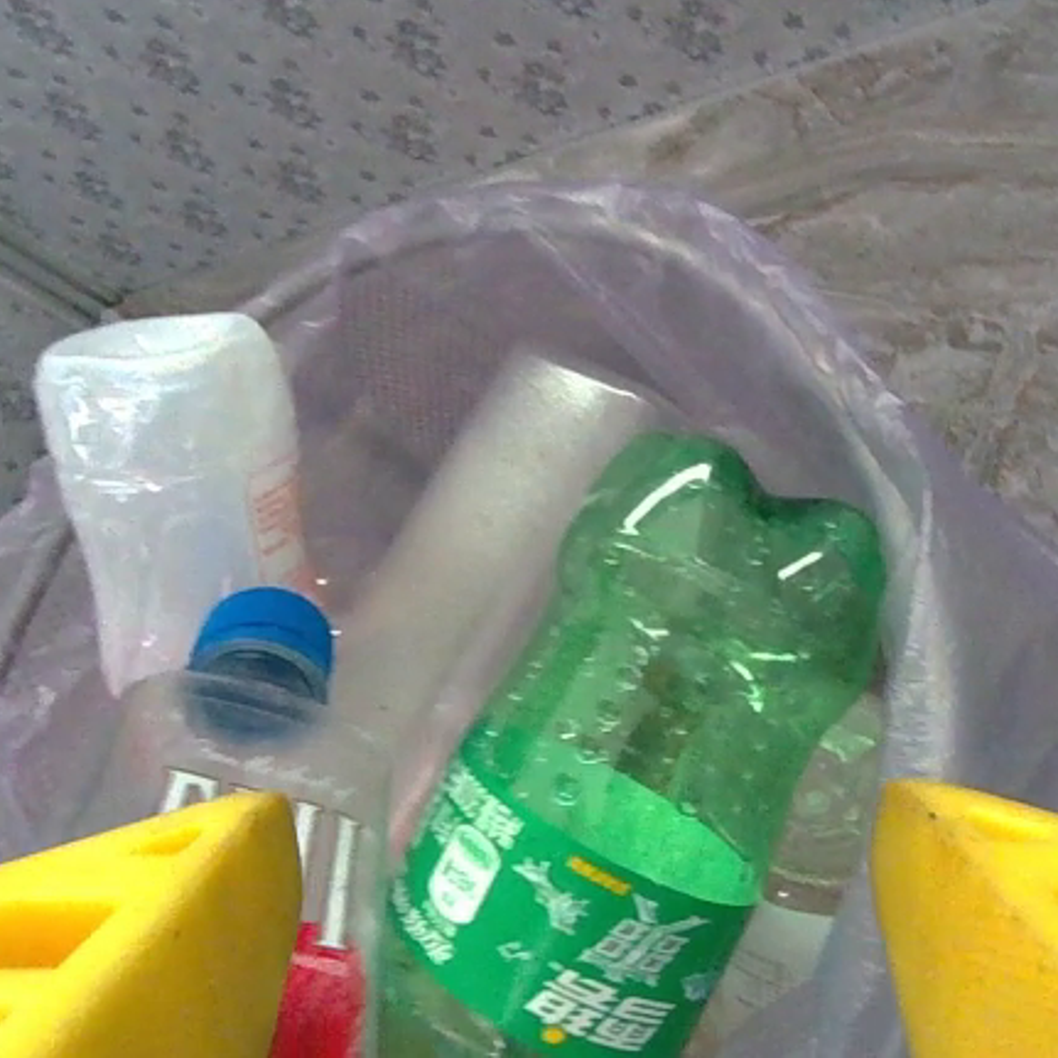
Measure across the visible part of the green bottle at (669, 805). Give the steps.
Real span ≈ 5.6 cm
Endpoints: (482, 711), (771, 857)
Span in the image = √((771 - 482)² + (857 - 711)²) = 324 px
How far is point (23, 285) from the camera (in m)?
0.904
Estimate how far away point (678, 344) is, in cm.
21.2
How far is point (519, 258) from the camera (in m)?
0.229
